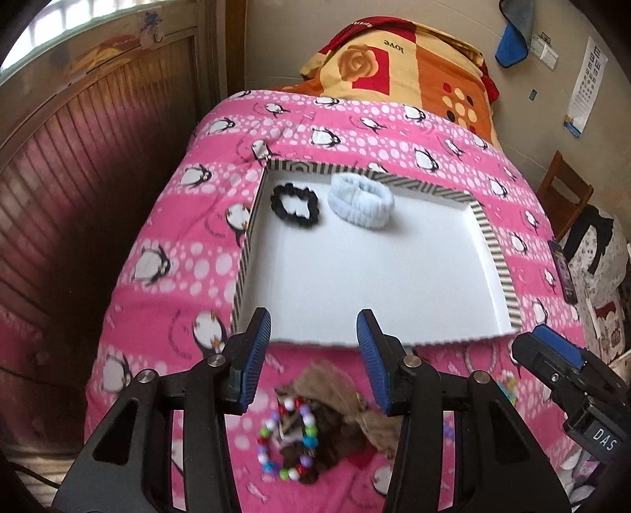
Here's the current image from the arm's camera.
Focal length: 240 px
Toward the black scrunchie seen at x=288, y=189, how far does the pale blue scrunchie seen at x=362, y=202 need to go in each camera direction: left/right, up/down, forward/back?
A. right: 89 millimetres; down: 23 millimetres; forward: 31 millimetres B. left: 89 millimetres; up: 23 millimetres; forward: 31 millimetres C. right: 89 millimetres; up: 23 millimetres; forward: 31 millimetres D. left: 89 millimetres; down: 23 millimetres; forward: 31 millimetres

B. left: 89 millimetres; up: 23 millimetres; forward: 31 millimetres

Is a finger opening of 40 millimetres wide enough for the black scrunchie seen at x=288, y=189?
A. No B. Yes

A. No

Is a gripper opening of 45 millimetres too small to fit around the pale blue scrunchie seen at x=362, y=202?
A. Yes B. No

A. Yes

